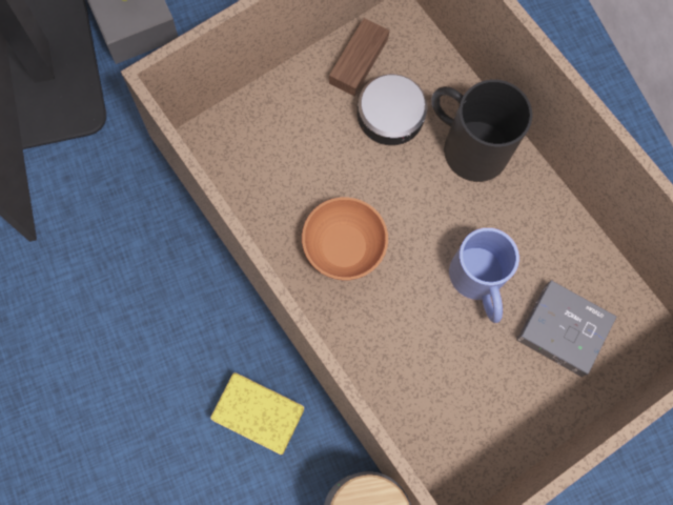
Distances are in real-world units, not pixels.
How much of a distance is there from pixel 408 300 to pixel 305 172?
20.3cm

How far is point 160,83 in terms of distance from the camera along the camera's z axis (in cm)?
94.3

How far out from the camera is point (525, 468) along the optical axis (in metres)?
0.964

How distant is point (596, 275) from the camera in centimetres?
102.7

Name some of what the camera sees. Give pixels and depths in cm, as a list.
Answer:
- sponge (258, 413): 93.8 cm
- can (391, 109): 103.8 cm
- box (567, 328): 98.0 cm
- mug (489, 122): 106.5 cm

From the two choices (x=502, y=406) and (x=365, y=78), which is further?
(x=365, y=78)

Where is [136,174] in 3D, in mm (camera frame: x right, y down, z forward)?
(-248, -97, 1046)

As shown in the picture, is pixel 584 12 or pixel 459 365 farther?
pixel 584 12

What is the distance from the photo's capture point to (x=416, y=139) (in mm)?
1067

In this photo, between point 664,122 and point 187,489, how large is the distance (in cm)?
95.9

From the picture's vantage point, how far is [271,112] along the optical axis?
1.070m

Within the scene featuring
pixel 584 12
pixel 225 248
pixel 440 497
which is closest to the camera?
pixel 440 497

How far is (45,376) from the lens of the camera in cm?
97.6

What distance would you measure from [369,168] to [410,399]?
0.285 m

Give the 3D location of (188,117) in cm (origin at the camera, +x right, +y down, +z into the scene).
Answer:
(-18.4, -16.8, 105.5)

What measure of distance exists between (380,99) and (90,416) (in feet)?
1.664

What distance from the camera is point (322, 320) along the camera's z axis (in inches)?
39.42

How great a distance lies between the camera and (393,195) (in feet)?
3.431
